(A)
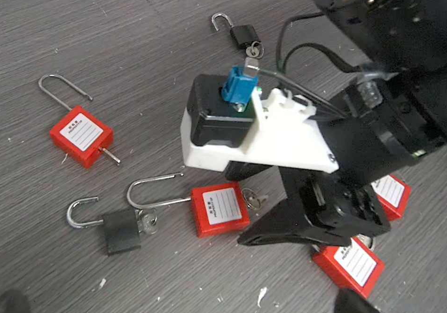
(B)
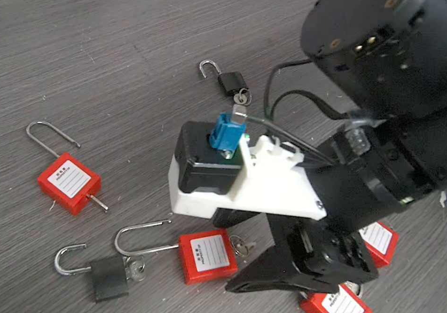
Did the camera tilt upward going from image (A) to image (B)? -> yes
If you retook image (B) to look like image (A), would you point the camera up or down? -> down
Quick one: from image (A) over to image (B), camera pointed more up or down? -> up
